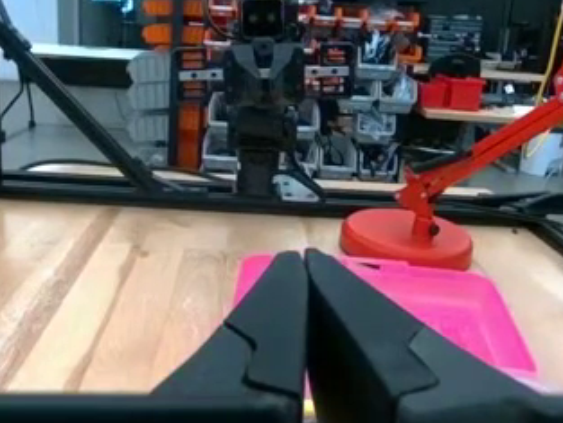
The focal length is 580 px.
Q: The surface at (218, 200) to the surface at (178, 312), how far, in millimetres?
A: roughly 279 mm
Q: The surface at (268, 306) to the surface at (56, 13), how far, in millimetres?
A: roughly 5176 mm
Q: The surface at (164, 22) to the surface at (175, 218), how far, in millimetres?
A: roughly 2152 mm
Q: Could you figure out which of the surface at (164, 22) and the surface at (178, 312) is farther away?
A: the surface at (164, 22)
